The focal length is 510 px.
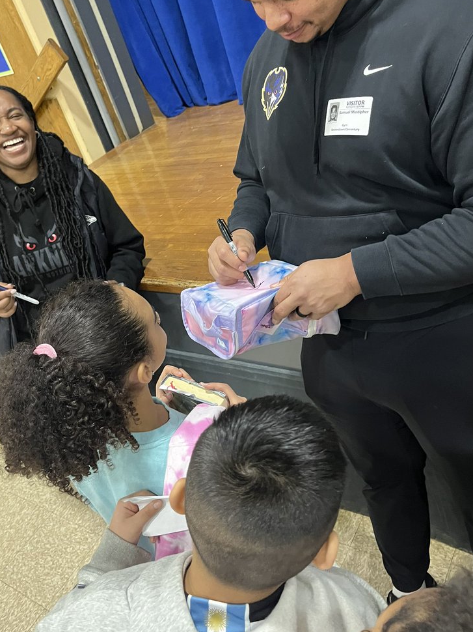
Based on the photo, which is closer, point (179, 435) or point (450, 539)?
point (179, 435)

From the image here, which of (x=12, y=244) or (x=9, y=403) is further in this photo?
(x=12, y=244)

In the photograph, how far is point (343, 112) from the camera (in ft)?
2.68

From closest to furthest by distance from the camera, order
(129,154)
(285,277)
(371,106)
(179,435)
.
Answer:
(371,106) → (285,277) → (179,435) → (129,154)

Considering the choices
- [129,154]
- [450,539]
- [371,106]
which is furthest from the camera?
[129,154]

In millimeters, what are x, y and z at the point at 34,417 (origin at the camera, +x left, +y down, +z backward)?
(383, 191, -974)

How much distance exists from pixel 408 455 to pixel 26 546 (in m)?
1.52

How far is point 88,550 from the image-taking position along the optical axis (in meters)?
1.89

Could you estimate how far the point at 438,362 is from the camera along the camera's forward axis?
0.93m

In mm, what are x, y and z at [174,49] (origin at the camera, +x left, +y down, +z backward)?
(422, -1819, -3385)

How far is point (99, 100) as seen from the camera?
3.25 meters

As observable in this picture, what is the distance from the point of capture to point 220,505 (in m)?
0.66

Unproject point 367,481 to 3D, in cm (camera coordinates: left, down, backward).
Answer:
(-31, 38, -123)

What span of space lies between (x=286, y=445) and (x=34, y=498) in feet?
6.03

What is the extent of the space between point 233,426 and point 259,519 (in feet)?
0.40

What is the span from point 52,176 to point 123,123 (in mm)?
1938

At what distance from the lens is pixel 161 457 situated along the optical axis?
1123 mm

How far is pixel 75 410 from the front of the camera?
98cm

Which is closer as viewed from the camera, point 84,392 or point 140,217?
point 84,392

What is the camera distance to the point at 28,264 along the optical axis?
1.66 metres

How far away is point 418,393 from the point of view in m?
0.96

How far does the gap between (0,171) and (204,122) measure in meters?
1.88

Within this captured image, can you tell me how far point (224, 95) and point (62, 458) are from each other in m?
2.95
